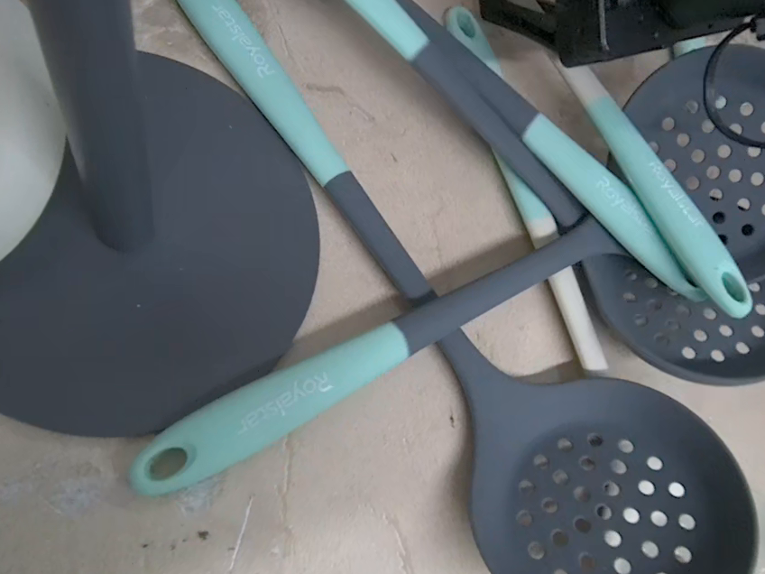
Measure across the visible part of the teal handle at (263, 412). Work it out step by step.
True size ≈ 10.1 cm
Edge pixels: (130, 479), (406, 341)
Size in the image = √((406 - 130)² + (479 - 341)²) = 309 px
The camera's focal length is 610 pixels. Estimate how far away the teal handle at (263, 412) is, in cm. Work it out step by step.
Depth = focal length × true size / size in the image = 610 × 10.1 / 309 = 19.9 cm
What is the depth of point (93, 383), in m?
0.20
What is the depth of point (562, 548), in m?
0.23
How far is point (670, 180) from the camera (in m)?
0.27
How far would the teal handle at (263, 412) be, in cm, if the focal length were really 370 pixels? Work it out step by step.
Depth = focal length × true size / size in the image = 370 × 10.1 / 309 = 12.1 cm
